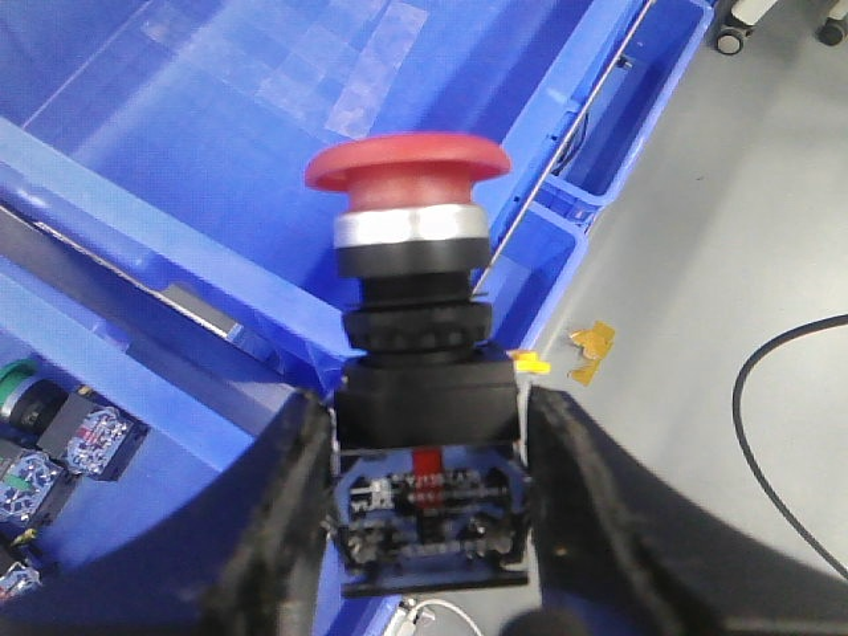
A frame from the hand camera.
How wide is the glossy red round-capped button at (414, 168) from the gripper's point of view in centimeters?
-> 1.2 centimeters
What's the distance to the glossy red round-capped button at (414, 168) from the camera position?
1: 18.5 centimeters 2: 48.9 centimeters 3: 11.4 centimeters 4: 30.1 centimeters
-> 3: 11.4 centimeters
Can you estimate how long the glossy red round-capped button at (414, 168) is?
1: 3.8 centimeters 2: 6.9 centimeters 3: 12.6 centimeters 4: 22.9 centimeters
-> 1: 3.8 centimeters
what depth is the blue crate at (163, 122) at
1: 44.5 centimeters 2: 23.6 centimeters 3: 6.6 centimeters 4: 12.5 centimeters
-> 1: 44.5 centimeters
